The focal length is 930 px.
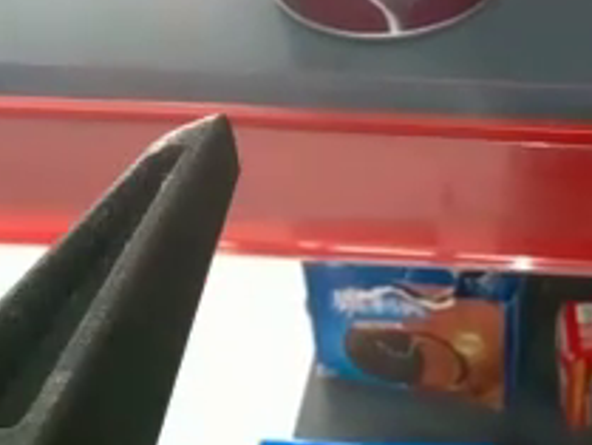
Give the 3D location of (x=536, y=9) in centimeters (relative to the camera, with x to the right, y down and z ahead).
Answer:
(6.2, -5.6, 23.3)

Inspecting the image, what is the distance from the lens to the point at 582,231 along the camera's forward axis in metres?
0.22

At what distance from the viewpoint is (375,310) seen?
57.4 centimetres

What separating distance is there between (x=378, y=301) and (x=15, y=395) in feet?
1.59

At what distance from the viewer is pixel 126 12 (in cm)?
26.1

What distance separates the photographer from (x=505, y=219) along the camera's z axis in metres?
0.23

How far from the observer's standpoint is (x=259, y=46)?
24.3 centimetres

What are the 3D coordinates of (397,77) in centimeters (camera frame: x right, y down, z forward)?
(2.5, -3.5, 22.7)

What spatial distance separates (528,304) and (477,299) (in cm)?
6.1

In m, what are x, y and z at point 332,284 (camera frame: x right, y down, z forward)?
(0.025, 0.038, 0.574)

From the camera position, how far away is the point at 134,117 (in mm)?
243

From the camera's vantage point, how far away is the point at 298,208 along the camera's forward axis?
0.796 feet

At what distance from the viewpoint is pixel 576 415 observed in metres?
0.55

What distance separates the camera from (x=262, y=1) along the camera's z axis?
0.838ft
